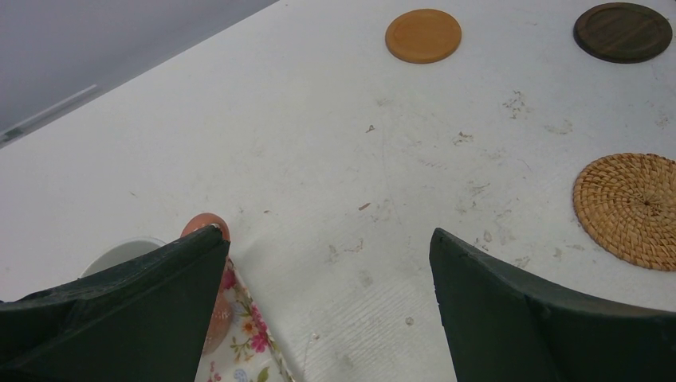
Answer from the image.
[request] Which direction, right or left, takes the gripper closer to the floral-patterned tray at (247, 360)?
[reply] left
[request] With the dark brown coaster at (622, 32) as the reference, is the floral-patterned tray at (247, 360) to its left or right in the image?
[reply] left
[request] Relative to the photo, should the dark brown coaster at (622, 32) be pushed down or up so it arrives at the floral-patterned tray at (247, 360)?
[reply] down
